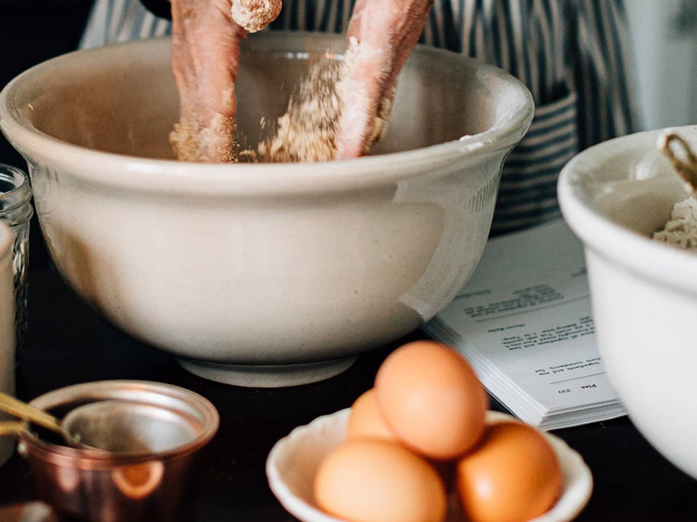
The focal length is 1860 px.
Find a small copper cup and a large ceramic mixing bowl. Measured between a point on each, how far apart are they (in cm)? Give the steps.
Small copper cup: at (120, 477), depth: about 82.4 cm
Large ceramic mixing bowl: at (261, 220), depth: about 92.3 cm
Difference in the image plane: about 12.2 cm
Depth difference = 92.3 - 82.4 = 9.9 cm
Distance = sqrt(difference in the image plane^2 + depth difference^2) = sqrt(12.2^2 + 9.9^2) = 15.7 cm
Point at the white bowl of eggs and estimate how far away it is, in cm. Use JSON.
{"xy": [428, 472], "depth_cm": 82.2}
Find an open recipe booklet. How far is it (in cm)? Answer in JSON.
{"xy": [532, 329], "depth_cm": 107.1}
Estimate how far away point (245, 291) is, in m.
0.95
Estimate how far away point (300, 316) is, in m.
0.96
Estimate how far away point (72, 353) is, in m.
1.07
